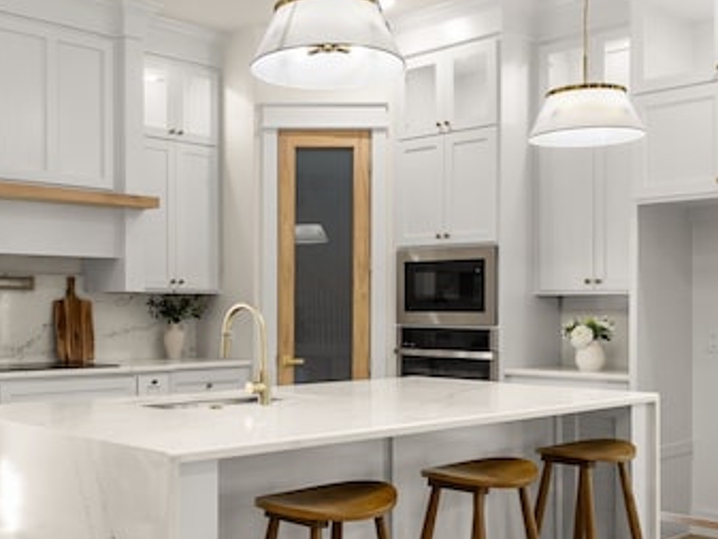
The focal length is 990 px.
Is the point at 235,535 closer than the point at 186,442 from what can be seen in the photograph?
No

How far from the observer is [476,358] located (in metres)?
5.69

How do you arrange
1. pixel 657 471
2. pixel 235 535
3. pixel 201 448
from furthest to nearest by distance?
pixel 657 471, pixel 235 535, pixel 201 448

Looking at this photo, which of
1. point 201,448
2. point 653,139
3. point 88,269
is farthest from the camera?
point 88,269

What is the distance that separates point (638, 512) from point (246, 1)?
358 cm

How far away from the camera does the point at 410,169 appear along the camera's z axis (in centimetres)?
601

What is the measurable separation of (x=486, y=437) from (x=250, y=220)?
9.34 feet

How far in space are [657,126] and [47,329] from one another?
3487 mm

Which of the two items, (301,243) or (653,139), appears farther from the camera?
(301,243)

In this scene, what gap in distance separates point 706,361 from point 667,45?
65.0 inches

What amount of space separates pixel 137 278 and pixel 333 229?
1.24m

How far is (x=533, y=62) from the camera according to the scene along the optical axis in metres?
5.82

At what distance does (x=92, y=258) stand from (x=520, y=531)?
3098mm

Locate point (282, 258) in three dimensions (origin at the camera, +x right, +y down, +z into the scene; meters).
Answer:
(-0.48, -0.07, 6.09)

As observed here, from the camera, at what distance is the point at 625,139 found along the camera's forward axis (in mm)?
3754

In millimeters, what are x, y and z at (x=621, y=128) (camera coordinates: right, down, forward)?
(882, -475, 3475)

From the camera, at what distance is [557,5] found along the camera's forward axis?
5758mm

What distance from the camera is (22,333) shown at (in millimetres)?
5545

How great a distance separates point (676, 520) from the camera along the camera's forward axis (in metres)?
5.32

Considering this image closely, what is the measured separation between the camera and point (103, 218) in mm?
5675

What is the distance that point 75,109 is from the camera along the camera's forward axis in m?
5.47

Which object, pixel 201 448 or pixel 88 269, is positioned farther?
pixel 88 269

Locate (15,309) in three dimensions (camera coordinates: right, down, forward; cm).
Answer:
(-196, 23, 552)
